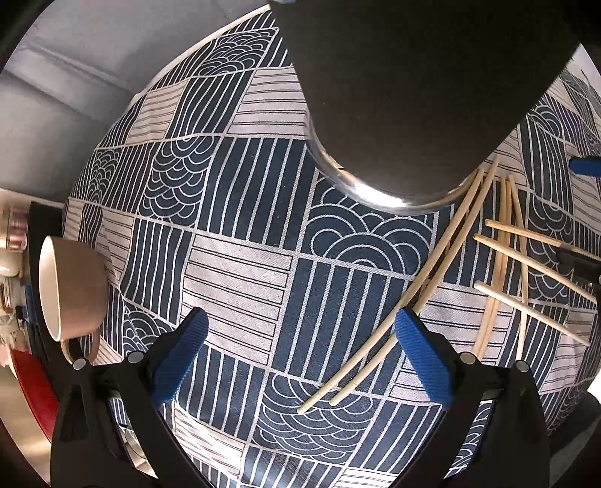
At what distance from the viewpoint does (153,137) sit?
185 mm

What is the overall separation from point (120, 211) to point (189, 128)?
112mm

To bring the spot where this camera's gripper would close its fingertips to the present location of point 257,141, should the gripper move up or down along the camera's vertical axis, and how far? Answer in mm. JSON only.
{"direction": "up", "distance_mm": 111}

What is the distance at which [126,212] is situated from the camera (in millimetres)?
181

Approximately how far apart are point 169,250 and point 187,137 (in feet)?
0.333

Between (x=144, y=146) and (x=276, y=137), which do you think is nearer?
(x=276, y=137)

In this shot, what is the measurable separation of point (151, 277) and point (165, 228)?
0.043 metres

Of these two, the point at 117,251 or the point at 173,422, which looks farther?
the point at 117,251

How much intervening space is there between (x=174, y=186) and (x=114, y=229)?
9.6cm

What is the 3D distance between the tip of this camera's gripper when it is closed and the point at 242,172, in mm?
99

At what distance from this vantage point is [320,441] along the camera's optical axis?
0.399ft

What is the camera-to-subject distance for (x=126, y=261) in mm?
174

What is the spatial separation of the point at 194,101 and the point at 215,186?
0.109 m

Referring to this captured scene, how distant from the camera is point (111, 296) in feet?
0.578

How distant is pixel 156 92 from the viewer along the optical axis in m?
0.198

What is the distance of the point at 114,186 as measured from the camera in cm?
19.2

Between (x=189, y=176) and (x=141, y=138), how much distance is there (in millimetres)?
109

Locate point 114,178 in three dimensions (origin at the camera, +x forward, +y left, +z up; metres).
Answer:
(0.194, 0.214, 0.077)

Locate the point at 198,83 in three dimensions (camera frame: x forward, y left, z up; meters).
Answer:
(0.184, 0.108, 0.174)

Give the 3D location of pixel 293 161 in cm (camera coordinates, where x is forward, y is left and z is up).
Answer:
(14.5, 0.4, 5.5)

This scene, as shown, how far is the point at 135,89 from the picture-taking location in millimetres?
232

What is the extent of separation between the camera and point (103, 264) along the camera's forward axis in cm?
18.1

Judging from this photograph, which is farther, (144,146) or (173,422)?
(144,146)

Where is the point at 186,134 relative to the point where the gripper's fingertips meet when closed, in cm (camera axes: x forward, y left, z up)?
(4.3, 10.2, 13.5)
